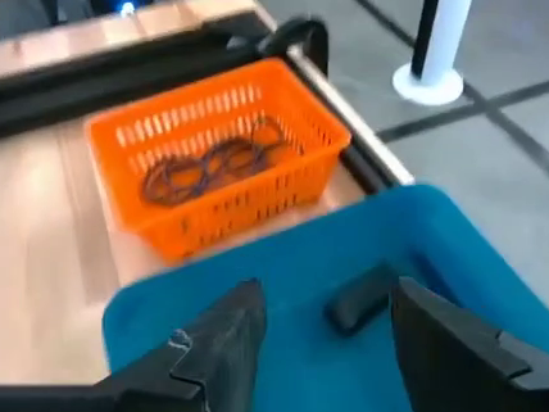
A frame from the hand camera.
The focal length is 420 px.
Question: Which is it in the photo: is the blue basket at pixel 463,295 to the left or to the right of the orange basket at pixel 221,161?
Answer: Right

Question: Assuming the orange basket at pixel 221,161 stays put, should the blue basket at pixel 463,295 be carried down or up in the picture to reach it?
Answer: Up

